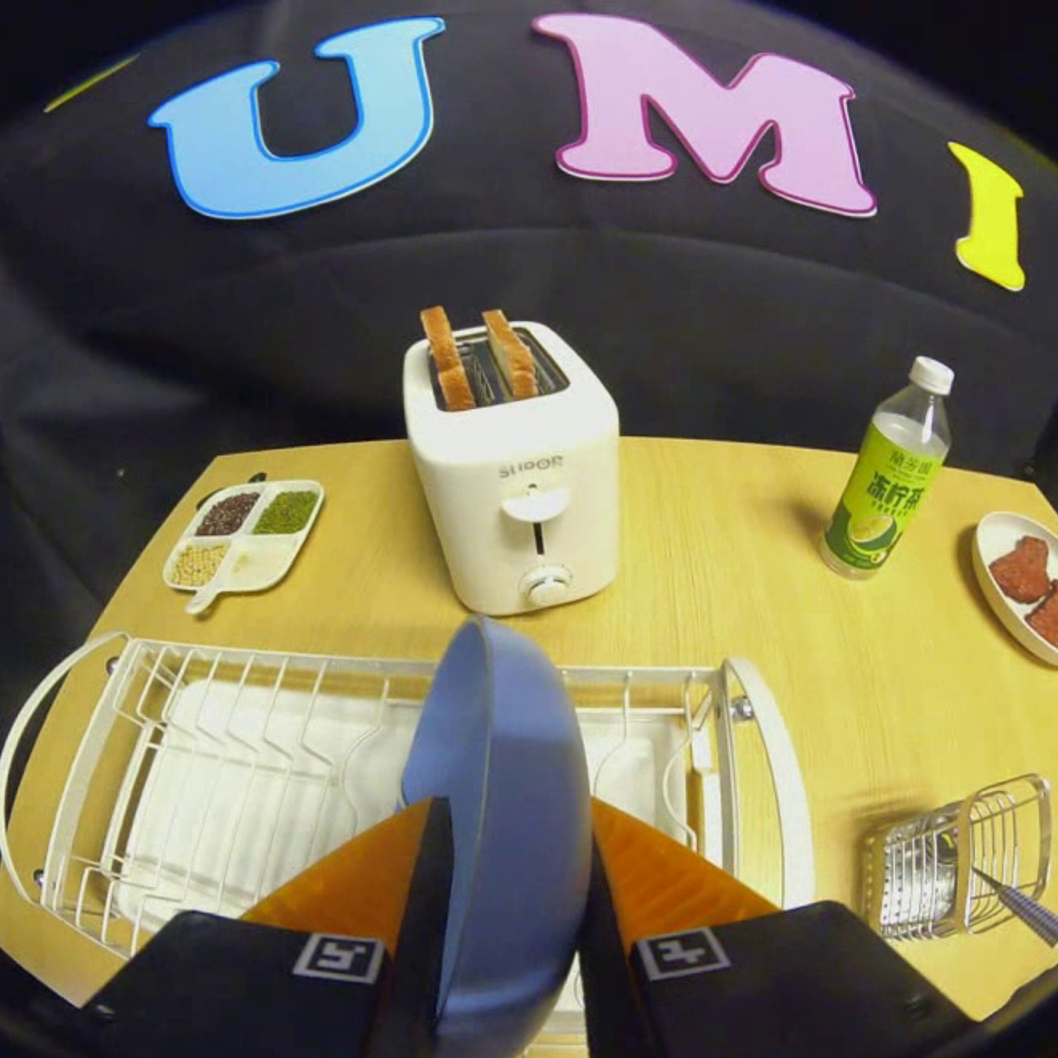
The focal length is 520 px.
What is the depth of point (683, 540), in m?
0.416
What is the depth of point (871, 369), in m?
0.461
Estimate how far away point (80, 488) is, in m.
0.562
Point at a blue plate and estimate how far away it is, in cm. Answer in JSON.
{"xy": [531, 908], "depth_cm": 8.7}
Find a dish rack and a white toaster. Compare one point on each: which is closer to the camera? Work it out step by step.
Dish rack: pixel (238, 761), depth ≈ 30.4 cm
White toaster: pixel (517, 457), depth ≈ 26.0 cm
Depths: 26.0 < 30.4
Closer: white toaster
